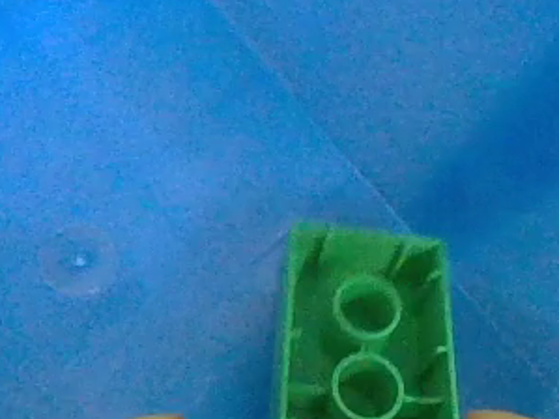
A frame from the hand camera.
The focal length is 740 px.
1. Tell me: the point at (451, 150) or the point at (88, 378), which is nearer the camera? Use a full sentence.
Of the point at (451, 150) and the point at (88, 378), the one in front from the camera's view is the point at (451, 150).
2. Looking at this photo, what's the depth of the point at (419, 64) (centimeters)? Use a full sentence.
Along the camera's viewing axis, the point at (419, 64) is 11.8cm out.
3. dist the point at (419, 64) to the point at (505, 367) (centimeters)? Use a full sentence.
The actual distance between the point at (419, 64) and the point at (505, 367) is close to 7.6cm.
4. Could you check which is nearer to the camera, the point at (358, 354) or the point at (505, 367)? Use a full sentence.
Depth-wise, of the point at (358, 354) and the point at (505, 367), the nearer is the point at (358, 354).
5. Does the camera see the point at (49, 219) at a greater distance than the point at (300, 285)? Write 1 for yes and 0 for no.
1
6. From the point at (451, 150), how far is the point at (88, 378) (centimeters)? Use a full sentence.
The real-world distance between the point at (451, 150) and the point at (88, 378) is approximately 9.0cm.
